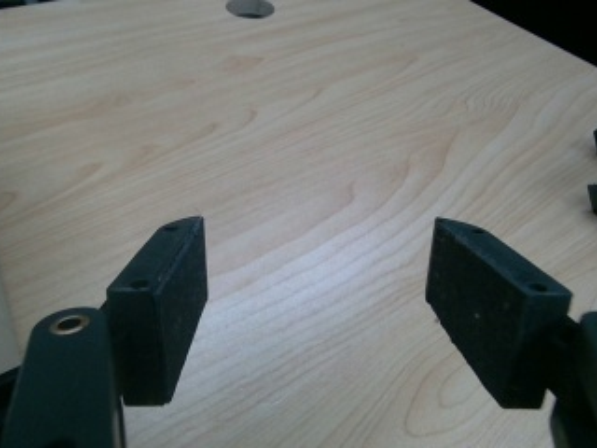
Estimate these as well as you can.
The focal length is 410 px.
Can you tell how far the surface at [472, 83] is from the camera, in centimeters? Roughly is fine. Maybe 37cm.
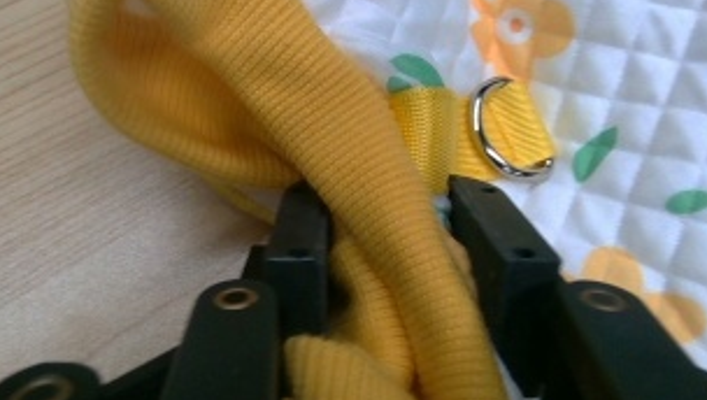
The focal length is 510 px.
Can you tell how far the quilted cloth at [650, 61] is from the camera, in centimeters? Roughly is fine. Maybe 11cm.
